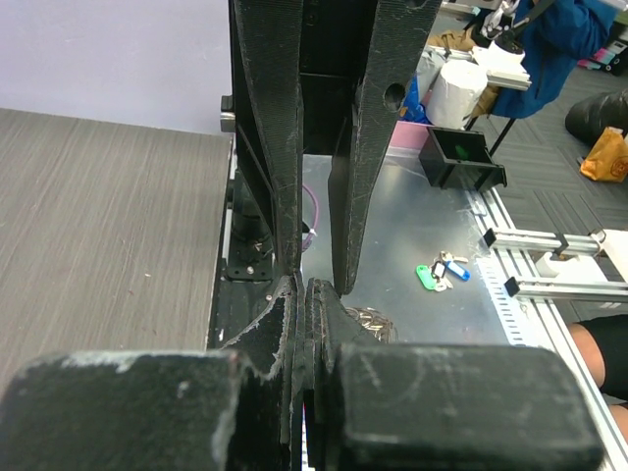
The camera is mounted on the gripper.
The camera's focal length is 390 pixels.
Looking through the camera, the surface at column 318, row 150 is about 19 cm away.
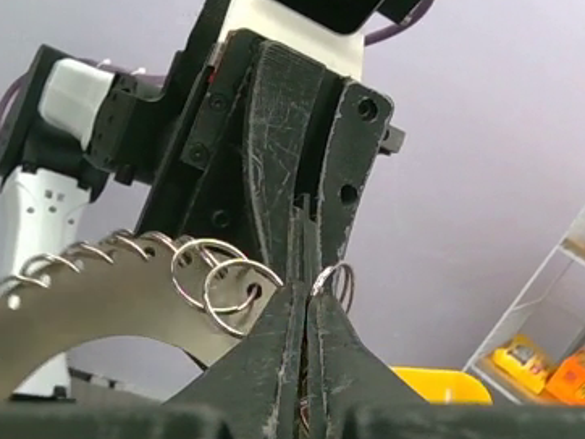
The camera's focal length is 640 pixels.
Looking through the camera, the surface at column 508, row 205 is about 83 cm away.
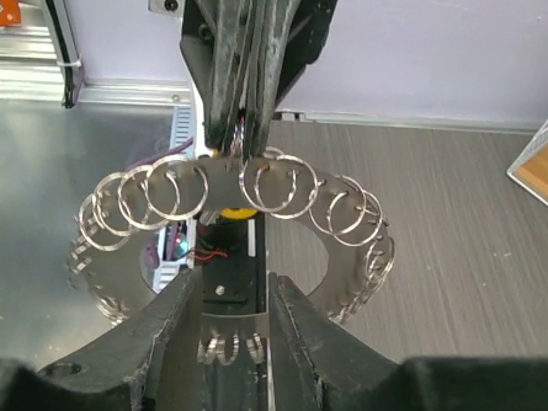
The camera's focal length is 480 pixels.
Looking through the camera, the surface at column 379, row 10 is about 72 cm away.
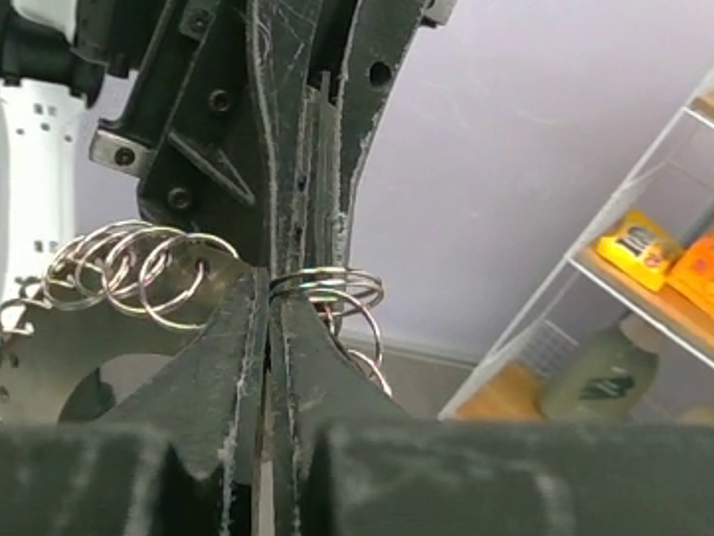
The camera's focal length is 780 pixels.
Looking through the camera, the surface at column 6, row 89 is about 51 cm away.
